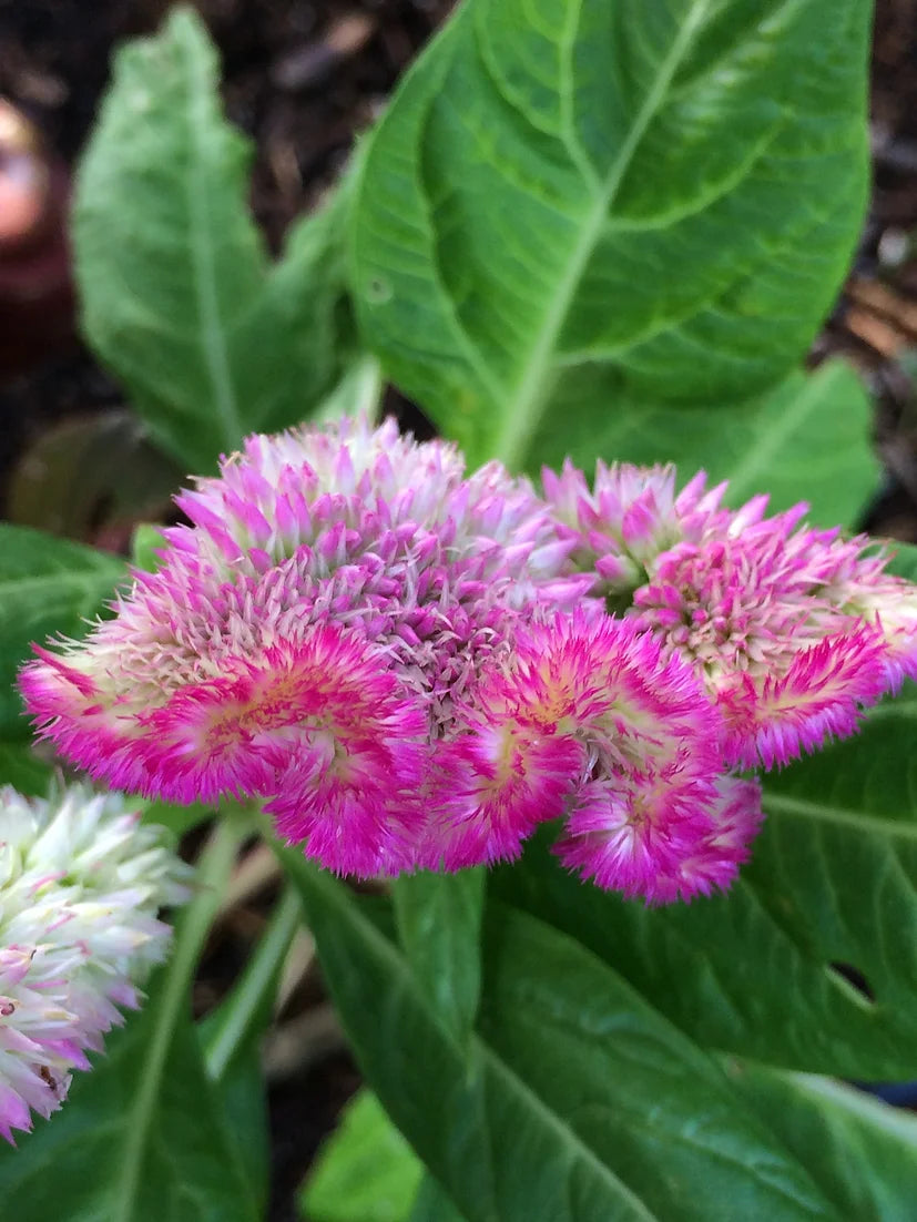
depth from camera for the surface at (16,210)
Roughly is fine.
26 cm
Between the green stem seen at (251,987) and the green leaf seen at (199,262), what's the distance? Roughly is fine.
10 cm
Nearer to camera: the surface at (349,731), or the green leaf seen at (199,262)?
the surface at (349,731)
